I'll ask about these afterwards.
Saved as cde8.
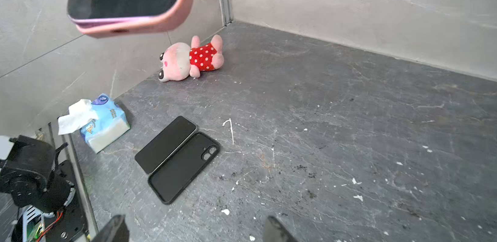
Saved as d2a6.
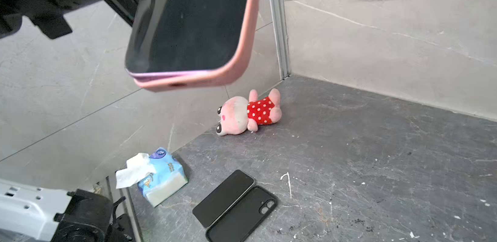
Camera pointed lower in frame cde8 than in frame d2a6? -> Yes
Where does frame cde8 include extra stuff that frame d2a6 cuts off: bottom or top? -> Bottom
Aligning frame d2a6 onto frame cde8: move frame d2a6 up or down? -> Up
